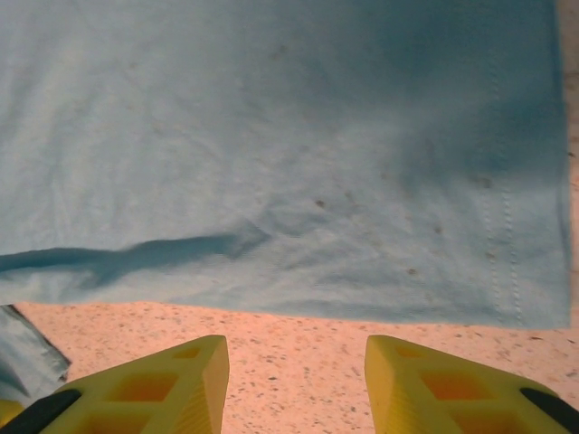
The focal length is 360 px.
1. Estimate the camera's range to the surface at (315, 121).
12.7 centimetres.
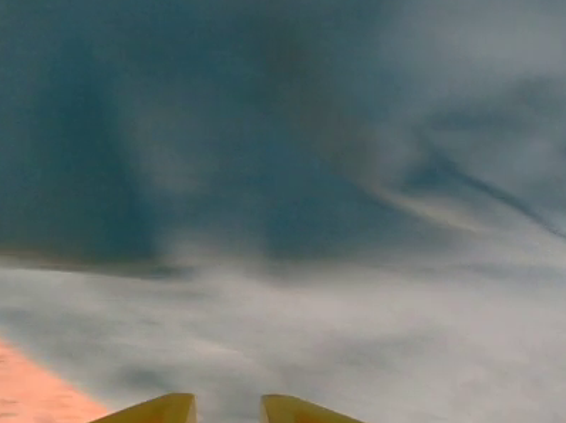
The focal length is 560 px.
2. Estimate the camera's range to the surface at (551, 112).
12.2 centimetres.
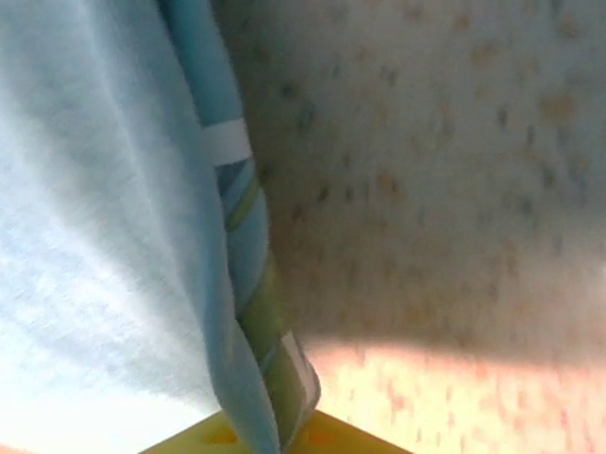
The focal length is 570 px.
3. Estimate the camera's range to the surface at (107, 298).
11.4 centimetres.
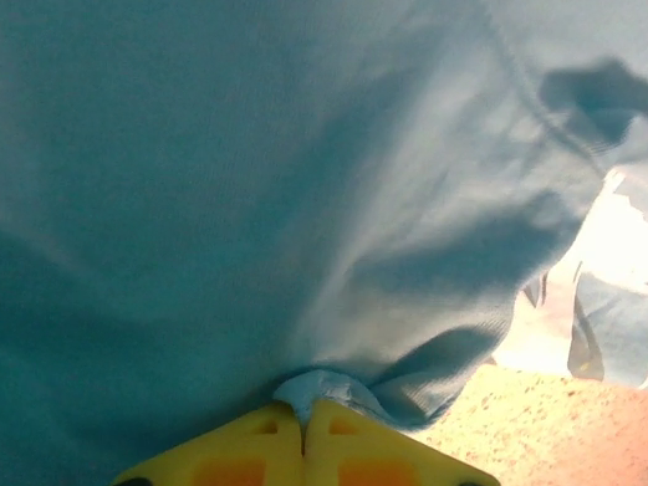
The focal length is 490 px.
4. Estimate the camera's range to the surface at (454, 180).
11.6 centimetres.
